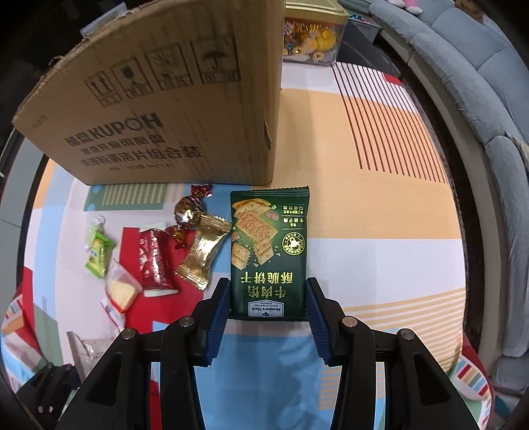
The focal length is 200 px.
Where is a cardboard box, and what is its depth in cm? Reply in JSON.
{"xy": [171, 94], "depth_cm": 7.5}
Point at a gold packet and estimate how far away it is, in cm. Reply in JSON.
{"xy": [212, 229], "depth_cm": 16.4}
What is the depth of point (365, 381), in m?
0.045
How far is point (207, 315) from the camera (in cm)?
8.3
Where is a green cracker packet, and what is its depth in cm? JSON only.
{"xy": [268, 220], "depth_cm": 12.6}
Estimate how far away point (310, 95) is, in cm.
21.3
